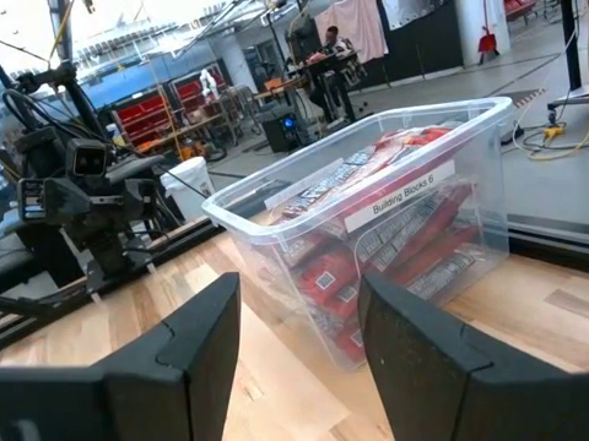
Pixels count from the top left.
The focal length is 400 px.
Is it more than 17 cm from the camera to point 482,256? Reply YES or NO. YES.
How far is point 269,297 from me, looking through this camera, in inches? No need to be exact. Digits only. 19
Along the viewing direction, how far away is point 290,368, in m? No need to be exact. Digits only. 0.35
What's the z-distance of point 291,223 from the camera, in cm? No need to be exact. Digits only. 27
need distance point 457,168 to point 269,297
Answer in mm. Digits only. 258
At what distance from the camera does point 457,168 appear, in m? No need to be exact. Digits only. 0.34
